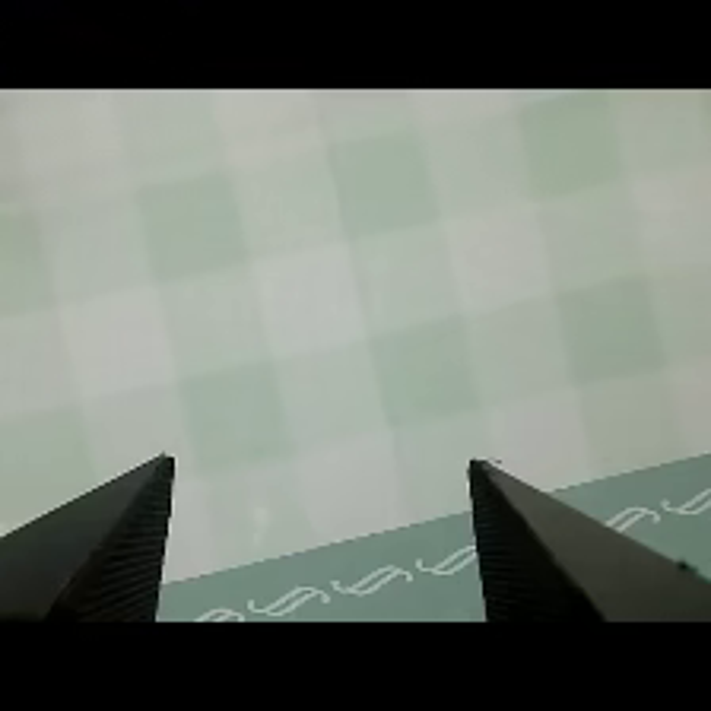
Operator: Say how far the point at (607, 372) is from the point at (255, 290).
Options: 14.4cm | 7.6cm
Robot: 14.4cm
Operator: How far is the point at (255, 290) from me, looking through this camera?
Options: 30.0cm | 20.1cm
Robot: 30.0cm
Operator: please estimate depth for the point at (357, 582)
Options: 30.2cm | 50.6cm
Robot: 30.2cm
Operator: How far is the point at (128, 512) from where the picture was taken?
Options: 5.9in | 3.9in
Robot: 3.9in
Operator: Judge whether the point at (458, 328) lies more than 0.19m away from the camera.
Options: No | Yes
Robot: Yes
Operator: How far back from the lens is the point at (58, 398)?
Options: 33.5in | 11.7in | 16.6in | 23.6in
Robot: 11.7in
